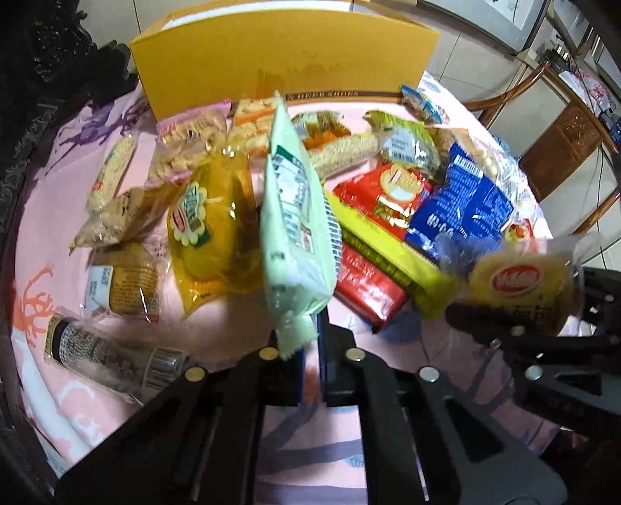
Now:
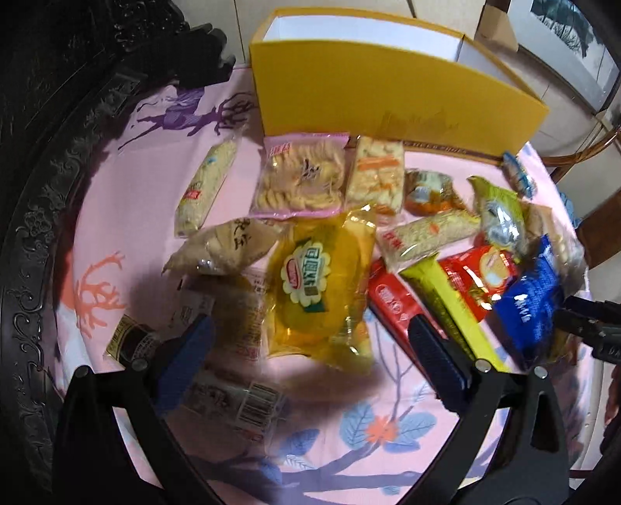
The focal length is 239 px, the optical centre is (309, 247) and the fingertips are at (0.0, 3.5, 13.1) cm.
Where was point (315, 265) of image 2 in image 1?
[195, 202]
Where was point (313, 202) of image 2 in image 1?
[193, 161]
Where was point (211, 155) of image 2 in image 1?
[112, 150]
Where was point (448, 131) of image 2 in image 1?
[329, 74]
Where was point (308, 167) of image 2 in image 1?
[191, 136]
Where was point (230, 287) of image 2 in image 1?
[124, 253]
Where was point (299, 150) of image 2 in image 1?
[183, 124]
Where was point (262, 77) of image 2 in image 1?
[143, 69]
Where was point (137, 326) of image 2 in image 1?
[63, 318]
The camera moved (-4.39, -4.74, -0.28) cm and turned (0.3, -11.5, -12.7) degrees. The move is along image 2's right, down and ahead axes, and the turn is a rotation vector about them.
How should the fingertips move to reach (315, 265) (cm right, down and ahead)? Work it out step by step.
Same point in image 1: (195, 202)
Lens distortion: too large to triangulate
Estimated depth: about 14.1 cm
Right of the camera = (x - centre x) * depth / focal length = (315 - 309) * 14.1 / 239 = 0.4 cm
Down from the camera = (y - centre y) * depth / focal length = (265 - 247) * 14.1 / 239 = 1.1 cm
Offset = (right, down, depth) - fingertips = (0.4, 1.1, 14.1) - (0.0, 3.5, 13.1) = (0.4, -2.4, 1.0) cm
Between the fingers? no
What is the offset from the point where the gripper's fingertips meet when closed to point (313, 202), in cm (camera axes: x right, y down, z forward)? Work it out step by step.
Same point in image 1: (193, 161)
Lens distortion: too large to triangulate
Estimated depth: about 18.2 cm
Right of the camera = (x - centre x) * depth / focal length = (313 - 309) * 18.2 / 239 = 0.3 cm
Down from the camera = (y - centre y) * depth / focal length = (202 - 247) * 18.2 / 239 = -3.4 cm
Offset = (right, down, depth) - fingertips = (0.3, -3.4, 18.2) - (0.0, 3.5, 13.1) = (0.3, -6.9, 5.1) cm
Between the fingers? no
